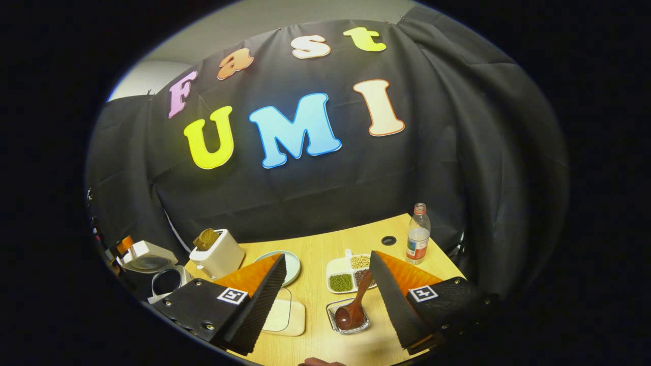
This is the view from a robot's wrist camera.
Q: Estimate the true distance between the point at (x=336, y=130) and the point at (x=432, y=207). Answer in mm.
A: 629
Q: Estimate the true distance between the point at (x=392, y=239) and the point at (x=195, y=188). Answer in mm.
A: 997
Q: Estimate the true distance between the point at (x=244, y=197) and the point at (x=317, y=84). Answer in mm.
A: 688
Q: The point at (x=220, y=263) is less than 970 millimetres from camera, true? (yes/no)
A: Yes
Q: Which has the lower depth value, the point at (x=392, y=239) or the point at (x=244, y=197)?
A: point at (x=392, y=239)
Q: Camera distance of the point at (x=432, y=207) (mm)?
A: 705
